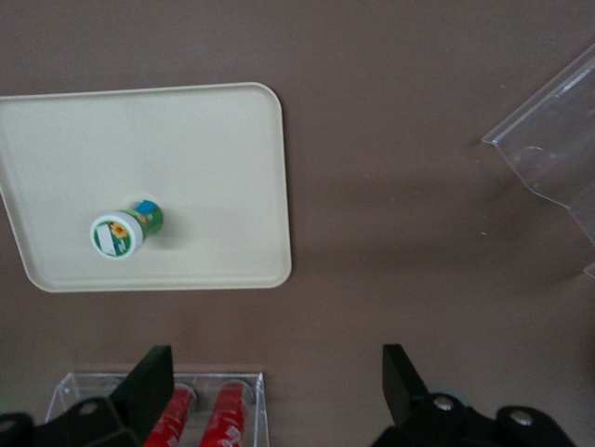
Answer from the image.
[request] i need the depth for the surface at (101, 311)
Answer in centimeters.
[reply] 53.5 centimeters
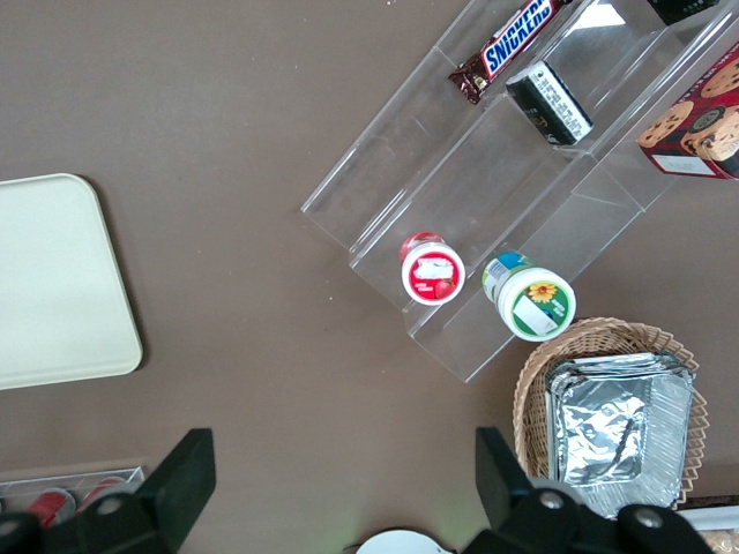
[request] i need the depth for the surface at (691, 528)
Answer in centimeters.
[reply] 8.5 centimeters
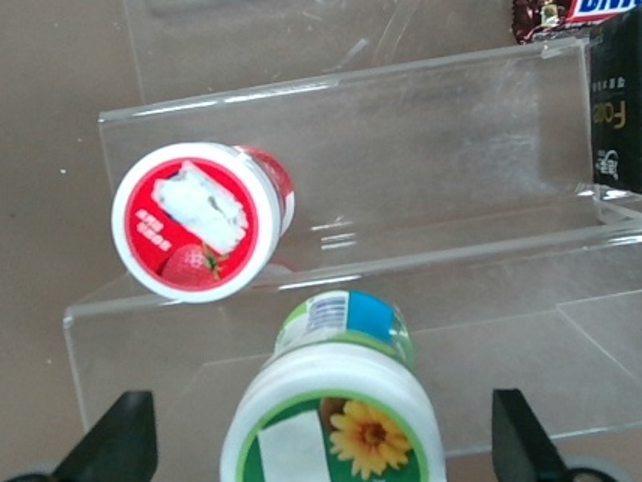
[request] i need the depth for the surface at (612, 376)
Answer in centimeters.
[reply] 21.9 centimeters
